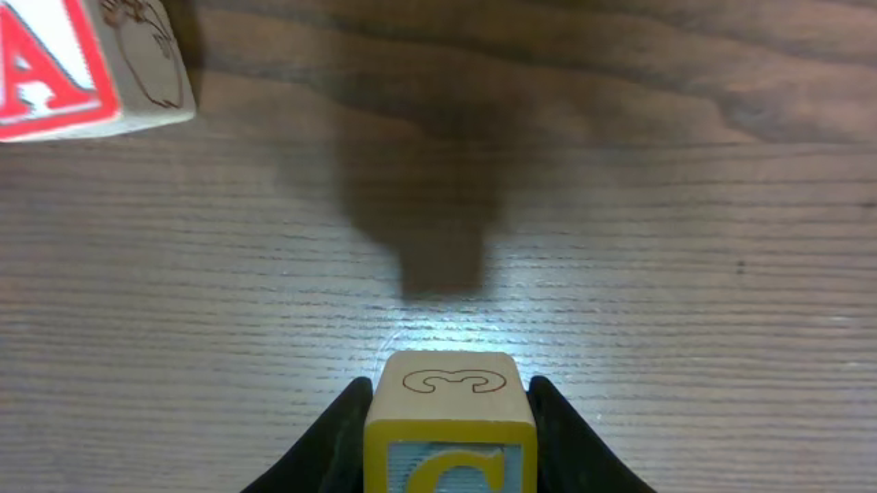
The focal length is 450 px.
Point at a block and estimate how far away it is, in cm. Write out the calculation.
Pixel: (448, 422)
Edges: (366, 422), (533, 422)
Apparent size = 533 - 366 = 167 px
True size ≈ 2.7 cm
Distance from the camera = focal length · true size / apparent size = 450 · 2.7 / 167 = 7.3 cm
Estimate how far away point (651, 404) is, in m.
0.14
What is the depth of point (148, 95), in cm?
9.7
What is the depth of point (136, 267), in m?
0.13
